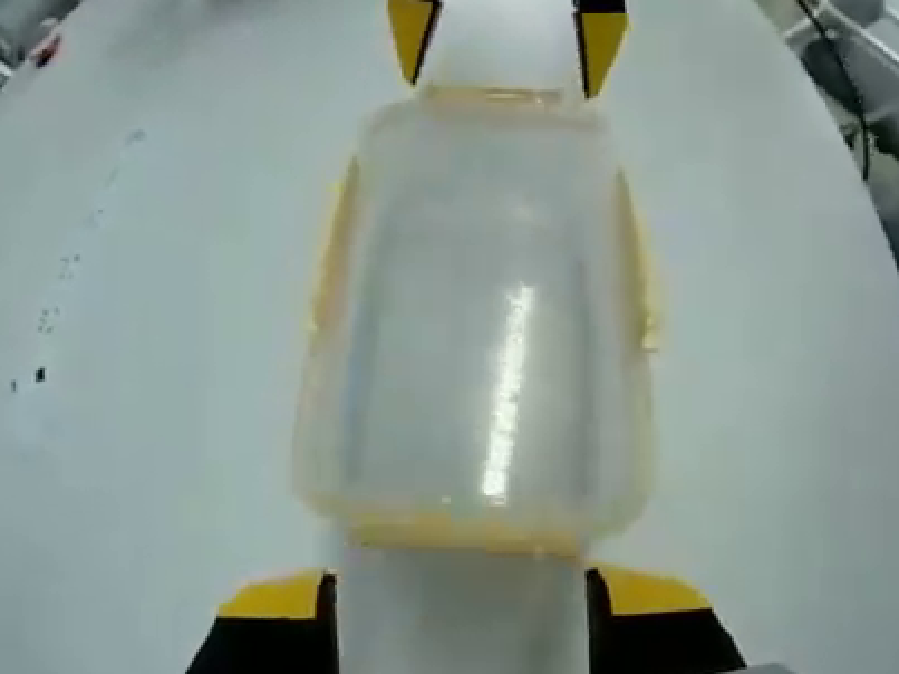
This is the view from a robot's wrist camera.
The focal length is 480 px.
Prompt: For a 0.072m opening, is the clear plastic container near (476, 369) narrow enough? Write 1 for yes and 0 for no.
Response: 0

